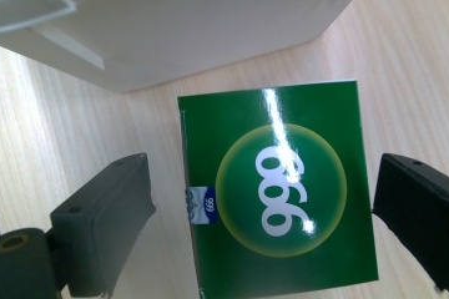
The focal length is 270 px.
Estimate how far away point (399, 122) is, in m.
0.192
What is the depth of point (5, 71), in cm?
18.8
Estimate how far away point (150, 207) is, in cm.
9.6
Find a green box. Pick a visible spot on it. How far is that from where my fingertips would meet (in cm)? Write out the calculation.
Where the fingertips would meet: pixel (260, 165), depth ≈ 11.2 cm
Green box: pixel (278, 197), depth ≈ 11.2 cm
Forward = object depth - fingertip depth = 11.2 - 11.2 = 0.0 cm
Right of the fingertips ≈ 0.8 cm
Down from the fingertips ≈ 1.3 cm
Straight-line distance = sqrt(forward^2 + right^2 + down^2) = sqrt(0.0^2 + 0.8^2 + 1.3^2) = 1.5 cm
